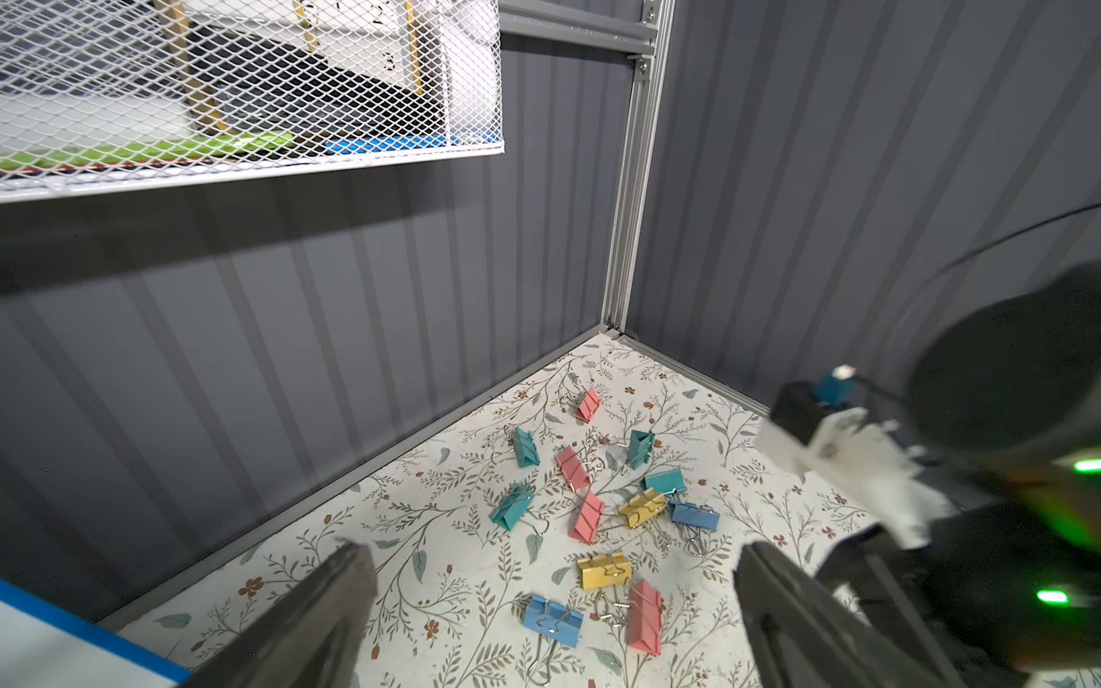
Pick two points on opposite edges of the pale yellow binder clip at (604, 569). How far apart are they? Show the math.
Real span ≈ 5.1 cm
Edges: (581, 575), (631, 564)
Span in pixels = √((631 − 581)² + (575 − 564)²) = 51 px
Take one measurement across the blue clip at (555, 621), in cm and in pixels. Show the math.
Real span ≈ 5.0 cm
Edges: (525, 610), (579, 631)
Span in pixels = √((579 − 525)² + (631 − 610)²) = 58 px
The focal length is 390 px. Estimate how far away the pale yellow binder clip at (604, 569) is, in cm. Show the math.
Distance = focal length × real span ÷ span in pixels = 390 × 5.1 ÷ 51 = 39.0 cm
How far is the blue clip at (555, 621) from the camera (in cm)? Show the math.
Distance = focal length × real span ÷ span in pixels = 390 × 5.0 ÷ 58 = 33.6 cm
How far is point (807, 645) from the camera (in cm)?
7.0
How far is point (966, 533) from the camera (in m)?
0.162
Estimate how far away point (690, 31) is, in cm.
56.2
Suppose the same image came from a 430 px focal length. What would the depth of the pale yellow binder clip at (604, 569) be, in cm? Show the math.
Distance = focal length × real span ÷ span in pixels = 430 × 5.1 ÷ 51 = 43.0 cm
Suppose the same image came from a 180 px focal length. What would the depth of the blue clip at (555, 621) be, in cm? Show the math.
Distance = focal length × real span ÷ span in pixels = 180 × 5.0 ÷ 58 = 15.5 cm
